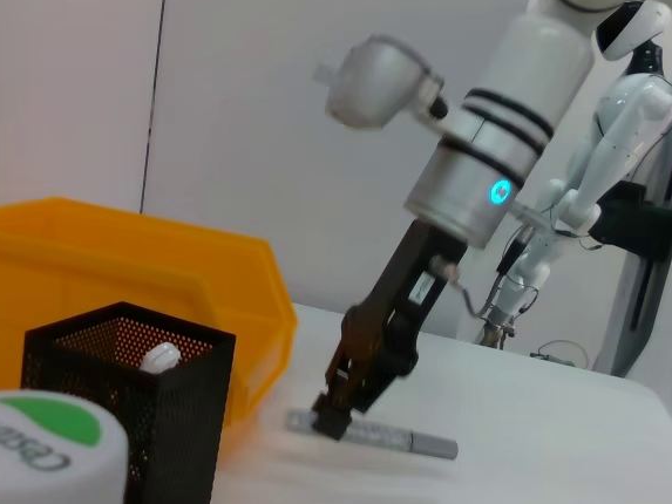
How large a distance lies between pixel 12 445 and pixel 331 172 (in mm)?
716

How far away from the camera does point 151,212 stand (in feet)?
2.761

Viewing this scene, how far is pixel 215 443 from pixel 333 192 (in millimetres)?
474

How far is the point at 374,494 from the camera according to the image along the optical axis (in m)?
0.445

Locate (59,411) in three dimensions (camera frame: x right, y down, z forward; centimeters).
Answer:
(-4.4, 2.5, 11.4)

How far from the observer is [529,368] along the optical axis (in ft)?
2.389

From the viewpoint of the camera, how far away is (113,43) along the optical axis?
0.706m

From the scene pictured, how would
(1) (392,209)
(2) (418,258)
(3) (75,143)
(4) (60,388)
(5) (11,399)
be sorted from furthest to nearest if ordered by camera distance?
(1) (392,209) > (3) (75,143) > (2) (418,258) > (4) (60,388) > (5) (11,399)

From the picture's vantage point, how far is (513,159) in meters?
0.429

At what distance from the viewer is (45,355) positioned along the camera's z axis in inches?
12.58

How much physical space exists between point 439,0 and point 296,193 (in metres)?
0.257

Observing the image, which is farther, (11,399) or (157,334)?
(157,334)

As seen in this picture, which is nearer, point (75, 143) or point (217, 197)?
point (75, 143)

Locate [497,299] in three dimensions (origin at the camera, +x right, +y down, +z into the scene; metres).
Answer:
(0.436, 0.128, 1.928)

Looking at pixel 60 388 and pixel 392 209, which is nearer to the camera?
pixel 60 388

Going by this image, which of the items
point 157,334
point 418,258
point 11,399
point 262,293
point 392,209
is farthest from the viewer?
point 392,209

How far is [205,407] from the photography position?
35.0 centimetres

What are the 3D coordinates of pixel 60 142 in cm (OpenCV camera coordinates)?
(-25.1, -10.0, 65.6)

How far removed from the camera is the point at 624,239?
1875mm

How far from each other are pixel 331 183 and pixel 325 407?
15.47 inches

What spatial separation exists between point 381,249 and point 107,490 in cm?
72.0

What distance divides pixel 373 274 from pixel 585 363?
61.98 inches

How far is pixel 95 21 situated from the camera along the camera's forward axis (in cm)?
67.0
